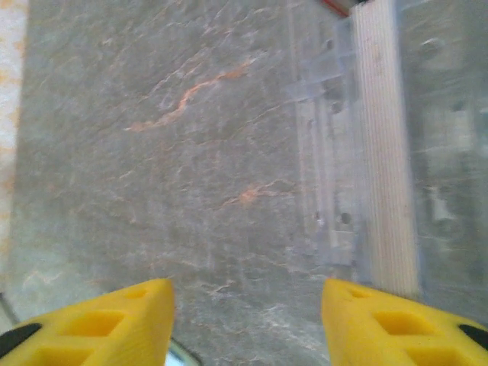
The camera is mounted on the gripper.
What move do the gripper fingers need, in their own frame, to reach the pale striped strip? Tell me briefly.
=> 40 mm to the right, 42 mm up and 13 mm forward.
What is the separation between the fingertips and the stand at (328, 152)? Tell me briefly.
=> Something like 124 mm.
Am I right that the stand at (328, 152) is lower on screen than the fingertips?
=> No.
